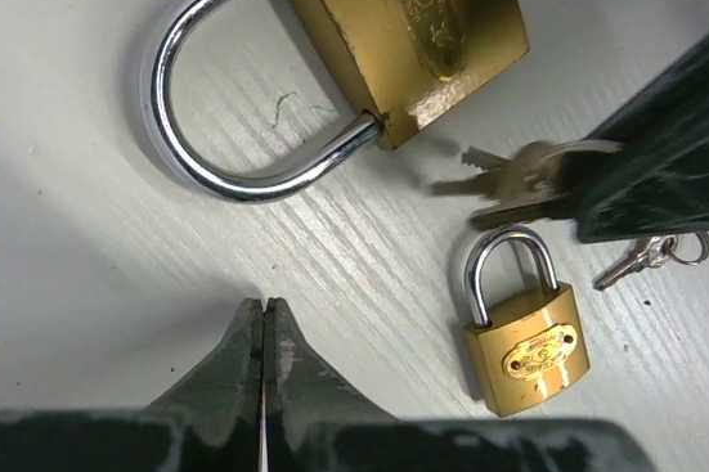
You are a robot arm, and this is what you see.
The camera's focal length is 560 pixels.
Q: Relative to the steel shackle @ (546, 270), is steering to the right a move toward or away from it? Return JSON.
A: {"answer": "toward"}
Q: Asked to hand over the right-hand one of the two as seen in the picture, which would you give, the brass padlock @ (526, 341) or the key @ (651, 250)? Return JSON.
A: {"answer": "the key"}
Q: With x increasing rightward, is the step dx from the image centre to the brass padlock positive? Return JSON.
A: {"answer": "yes"}
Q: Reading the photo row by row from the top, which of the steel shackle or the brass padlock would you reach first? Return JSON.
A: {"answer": "the steel shackle"}
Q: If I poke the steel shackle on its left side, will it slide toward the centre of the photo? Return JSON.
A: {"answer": "no"}
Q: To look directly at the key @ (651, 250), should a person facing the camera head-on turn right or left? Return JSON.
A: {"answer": "left"}
